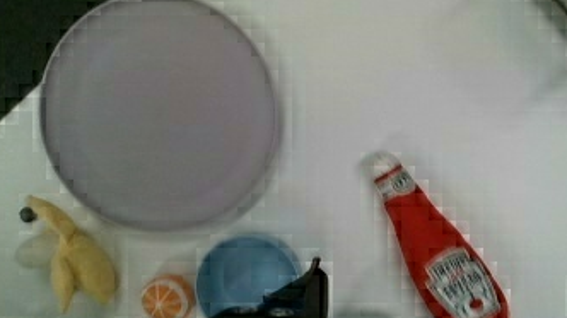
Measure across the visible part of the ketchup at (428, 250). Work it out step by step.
Actual size ≈ 6.1 cm
Edges: (407, 265), (458, 230)
Apparent size = √((458 − 407)² + (265 − 230)²) = 62 px
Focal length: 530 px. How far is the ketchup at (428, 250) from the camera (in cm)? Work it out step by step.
Distance from the camera = focal length × actual size / apparent size = 530 × 6.1 / 62 = 52.1 cm
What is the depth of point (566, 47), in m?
0.545
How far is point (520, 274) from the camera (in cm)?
54.1
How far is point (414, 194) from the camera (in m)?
0.520
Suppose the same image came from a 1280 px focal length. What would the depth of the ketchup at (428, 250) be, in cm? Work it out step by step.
Distance from the camera = focal length × actual size / apparent size = 1280 × 6.1 / 62 = 125.9 cm
